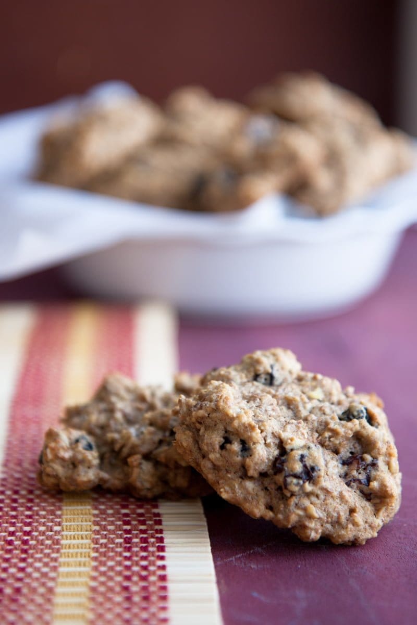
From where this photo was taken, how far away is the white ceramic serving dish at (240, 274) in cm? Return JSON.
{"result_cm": 56.1}
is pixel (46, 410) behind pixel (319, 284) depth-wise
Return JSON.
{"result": false}
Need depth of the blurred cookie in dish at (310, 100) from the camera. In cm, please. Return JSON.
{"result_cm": 62.1}
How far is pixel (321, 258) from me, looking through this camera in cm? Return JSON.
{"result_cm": 56.2}
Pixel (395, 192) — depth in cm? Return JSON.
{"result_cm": 57.7}
